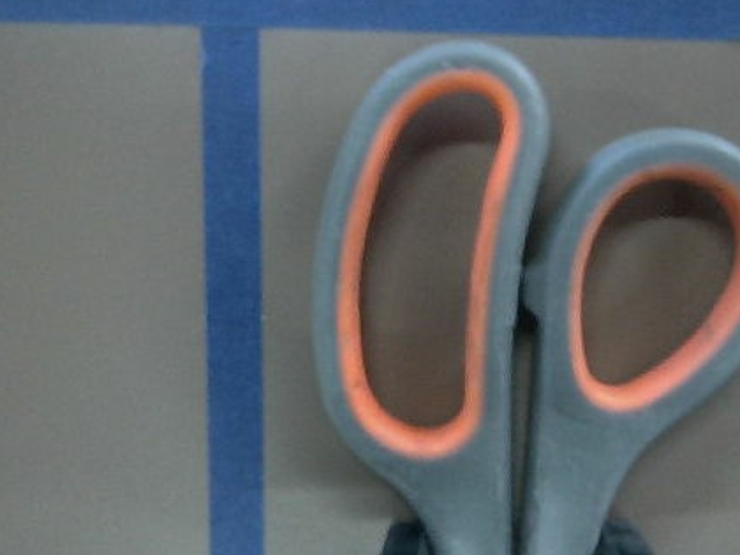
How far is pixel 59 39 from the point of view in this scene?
145 mm

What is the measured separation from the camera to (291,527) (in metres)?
0.15

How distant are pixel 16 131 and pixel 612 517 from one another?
0.13 meters

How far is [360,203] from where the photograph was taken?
0.450 feet

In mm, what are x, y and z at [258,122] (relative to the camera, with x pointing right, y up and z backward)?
(-19, 27, -144)

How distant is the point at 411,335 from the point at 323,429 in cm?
2.4

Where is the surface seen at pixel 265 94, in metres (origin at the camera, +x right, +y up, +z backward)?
(-0.018, 0.032, -0.143)

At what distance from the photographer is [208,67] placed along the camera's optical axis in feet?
0.47

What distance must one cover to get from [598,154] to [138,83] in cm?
8.0

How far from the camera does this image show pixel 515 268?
0.13 m

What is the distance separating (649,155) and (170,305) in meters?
0.09

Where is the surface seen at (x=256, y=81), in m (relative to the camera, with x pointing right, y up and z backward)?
(-0.019, 0.034, -0.143)

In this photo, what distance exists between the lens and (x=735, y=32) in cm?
13.5

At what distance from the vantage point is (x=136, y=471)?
0.15 m

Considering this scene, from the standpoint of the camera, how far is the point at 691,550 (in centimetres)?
14.6

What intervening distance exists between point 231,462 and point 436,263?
0.05m

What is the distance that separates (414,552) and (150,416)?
0.05 metres

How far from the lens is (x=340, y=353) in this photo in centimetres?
13.7

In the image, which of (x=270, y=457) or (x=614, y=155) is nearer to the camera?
(x=614, y=155)

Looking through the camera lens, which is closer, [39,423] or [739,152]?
[739,152]

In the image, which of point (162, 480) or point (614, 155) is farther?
point (162, 480)
